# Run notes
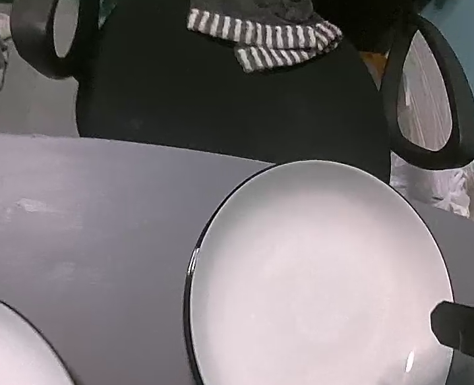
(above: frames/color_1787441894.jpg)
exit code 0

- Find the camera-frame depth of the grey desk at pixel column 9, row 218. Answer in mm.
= 206
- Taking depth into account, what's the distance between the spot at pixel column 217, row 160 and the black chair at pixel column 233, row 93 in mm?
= 338
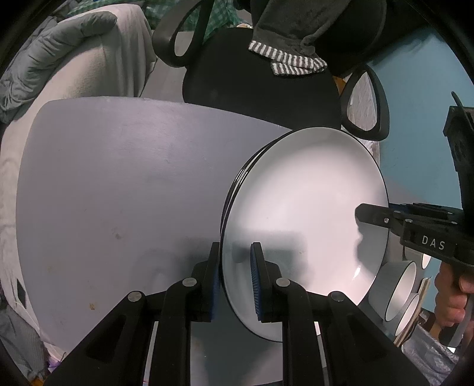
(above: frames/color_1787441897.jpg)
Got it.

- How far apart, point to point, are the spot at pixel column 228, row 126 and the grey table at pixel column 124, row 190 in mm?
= 117
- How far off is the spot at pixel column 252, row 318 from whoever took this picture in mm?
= 103
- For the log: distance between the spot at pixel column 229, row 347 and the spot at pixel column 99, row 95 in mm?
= 815
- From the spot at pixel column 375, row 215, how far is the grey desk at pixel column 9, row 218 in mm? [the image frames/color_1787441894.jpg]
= 216
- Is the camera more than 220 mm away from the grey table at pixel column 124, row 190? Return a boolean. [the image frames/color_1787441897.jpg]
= false
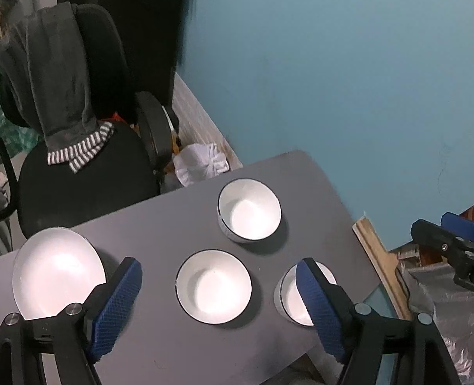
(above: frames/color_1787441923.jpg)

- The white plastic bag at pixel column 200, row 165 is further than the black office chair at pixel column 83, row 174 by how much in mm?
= 256
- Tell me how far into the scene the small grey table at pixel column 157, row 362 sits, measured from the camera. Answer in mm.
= 284
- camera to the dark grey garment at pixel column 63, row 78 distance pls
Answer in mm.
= 522
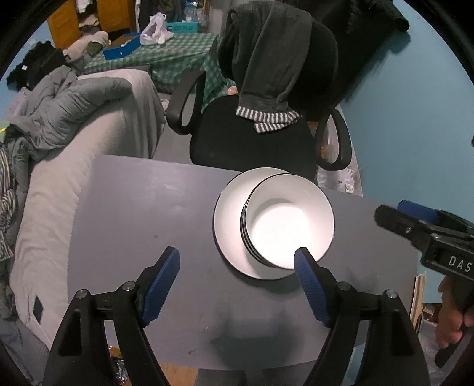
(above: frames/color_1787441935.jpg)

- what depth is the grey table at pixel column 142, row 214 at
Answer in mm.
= 287
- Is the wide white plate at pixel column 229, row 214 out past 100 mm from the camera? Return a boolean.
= true
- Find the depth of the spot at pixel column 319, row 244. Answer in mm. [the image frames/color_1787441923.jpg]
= 460
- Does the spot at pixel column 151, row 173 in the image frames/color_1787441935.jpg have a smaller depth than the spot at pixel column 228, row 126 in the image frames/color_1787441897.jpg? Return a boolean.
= false
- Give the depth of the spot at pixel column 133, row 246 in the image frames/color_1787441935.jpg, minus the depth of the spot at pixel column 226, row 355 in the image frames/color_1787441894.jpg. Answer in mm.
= 79
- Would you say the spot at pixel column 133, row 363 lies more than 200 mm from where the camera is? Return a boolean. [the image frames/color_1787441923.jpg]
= true
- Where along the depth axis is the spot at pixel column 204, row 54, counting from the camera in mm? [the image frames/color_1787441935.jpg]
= 936
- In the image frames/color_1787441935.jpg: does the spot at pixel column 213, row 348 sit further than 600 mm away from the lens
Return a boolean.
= false
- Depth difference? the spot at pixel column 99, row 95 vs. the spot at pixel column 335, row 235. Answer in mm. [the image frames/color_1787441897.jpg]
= 300
